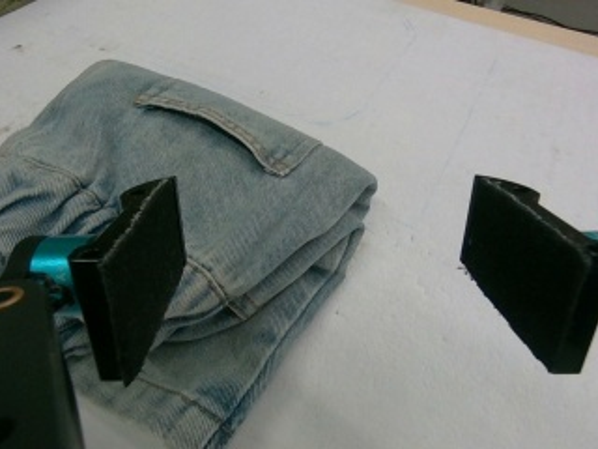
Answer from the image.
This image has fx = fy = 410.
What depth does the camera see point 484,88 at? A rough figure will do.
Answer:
Approximately 13 in
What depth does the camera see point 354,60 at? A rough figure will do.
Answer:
Approximately 13 in
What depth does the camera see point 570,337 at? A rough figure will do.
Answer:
Approximately 3 in
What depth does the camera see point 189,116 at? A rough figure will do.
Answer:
Approximately 9 in
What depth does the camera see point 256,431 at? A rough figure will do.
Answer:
Approximately 7 in
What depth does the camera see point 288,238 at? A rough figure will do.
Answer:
Approximately 7 in
